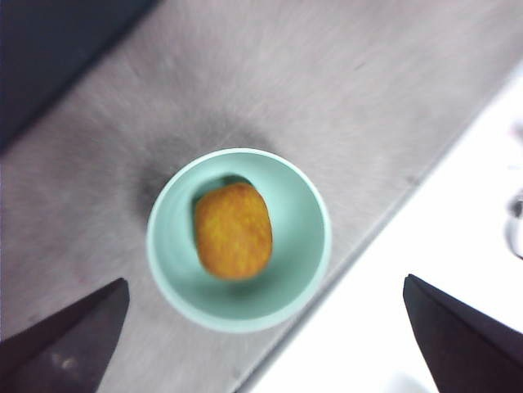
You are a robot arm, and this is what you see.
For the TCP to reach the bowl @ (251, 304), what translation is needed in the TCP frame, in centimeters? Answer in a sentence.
The move that takes the tool tip to the bowl, in its own frame, is 1.3 cm left, 9.3 cm down and 11.5 cm forward.
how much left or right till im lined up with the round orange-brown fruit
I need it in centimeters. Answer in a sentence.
The arm's lateral step to align the jaws with the round orange-brown fruit is 2.6 cm left.
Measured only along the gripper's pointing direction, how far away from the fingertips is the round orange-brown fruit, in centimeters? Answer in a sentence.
In the gripper's forward direction, the gap from the tips to the round orange-brown fruit measures 13.3 cm.
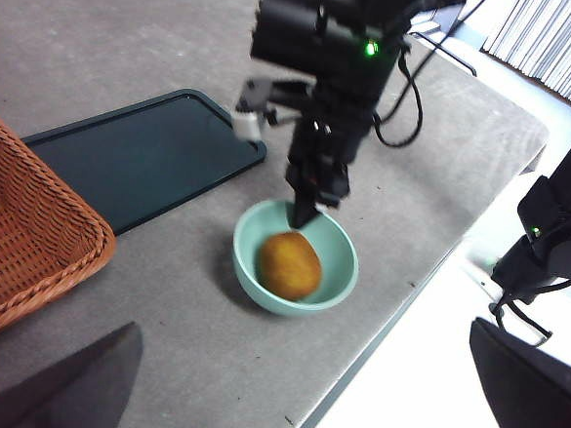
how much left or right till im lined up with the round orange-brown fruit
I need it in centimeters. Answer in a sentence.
The arm's lateral step to align the jaws with the round orange-brown fruit is 1.7 cm left.
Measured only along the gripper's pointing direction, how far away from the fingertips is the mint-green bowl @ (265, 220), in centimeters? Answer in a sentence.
In the gripper's forward direction, the gap from the tips to the mint-green bowl measures 31.3 cm.
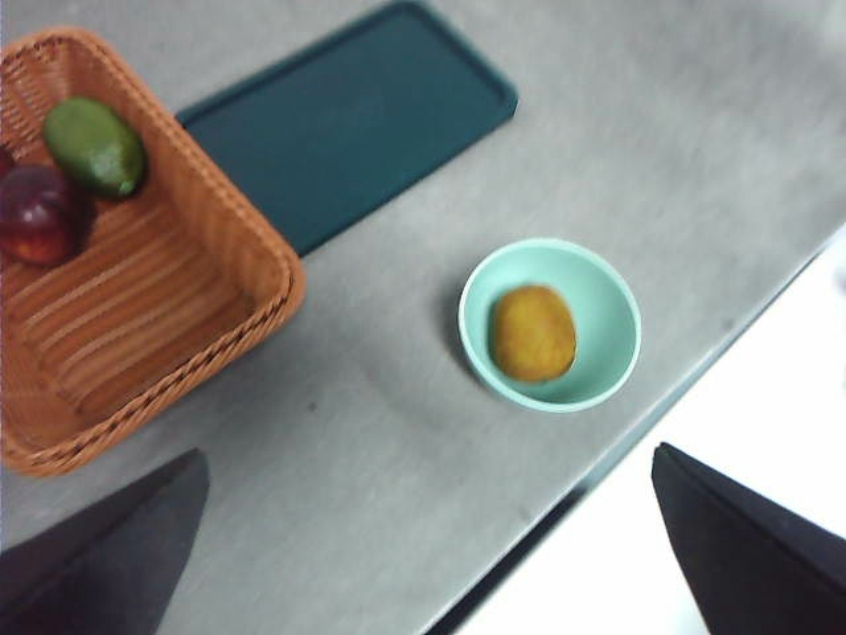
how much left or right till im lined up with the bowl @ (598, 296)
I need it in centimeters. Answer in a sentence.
The arm's lateral step to align the jaws with the bowl @ (598, 296) is 11.6 cm right.
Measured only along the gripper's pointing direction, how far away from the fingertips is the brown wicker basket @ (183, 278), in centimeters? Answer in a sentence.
In the gripper's forward direction, the gap from the tips to the brown wicker basket measures 30.8 cm.
